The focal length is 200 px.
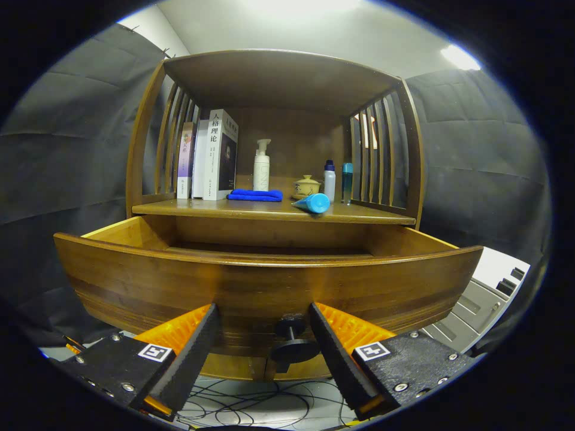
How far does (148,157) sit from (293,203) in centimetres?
84.1

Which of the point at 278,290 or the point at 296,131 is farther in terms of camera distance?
the point at 296,131

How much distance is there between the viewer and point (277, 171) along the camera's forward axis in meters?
0.642

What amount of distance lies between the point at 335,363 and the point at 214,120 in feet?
1.778

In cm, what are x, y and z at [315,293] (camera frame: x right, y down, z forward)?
(2.3, 6.6, 13.5)

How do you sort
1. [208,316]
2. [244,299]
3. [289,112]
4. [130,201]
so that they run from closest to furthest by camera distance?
[208,316]
[244,299]
[130,201]
[289,112]

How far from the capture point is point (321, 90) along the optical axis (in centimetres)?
43.2

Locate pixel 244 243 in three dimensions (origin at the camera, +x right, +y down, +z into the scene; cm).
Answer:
(-10.2, 7.6, 45.4)

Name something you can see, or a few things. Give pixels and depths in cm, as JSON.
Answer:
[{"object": "countertop", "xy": [209, 208], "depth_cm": 29.8}, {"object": "slatted hutch", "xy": [383, 149], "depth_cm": 46.1}, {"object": "folded blue cloth", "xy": [256, 196], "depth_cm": 48.4}, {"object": "white pump bottle", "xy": [262, 167], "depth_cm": 54.0}, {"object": "small yellow lidded cup", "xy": [305, 185], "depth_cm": 53.4}]

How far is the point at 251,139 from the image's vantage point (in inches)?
24.16

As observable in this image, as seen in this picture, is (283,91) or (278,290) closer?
(278,290)

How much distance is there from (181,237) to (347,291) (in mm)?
425

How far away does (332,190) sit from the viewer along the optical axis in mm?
546

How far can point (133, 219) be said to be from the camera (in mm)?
238

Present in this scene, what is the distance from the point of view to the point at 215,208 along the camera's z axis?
30.2 cm

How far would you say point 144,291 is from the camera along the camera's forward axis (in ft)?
0.389

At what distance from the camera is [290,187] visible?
0.655 metres
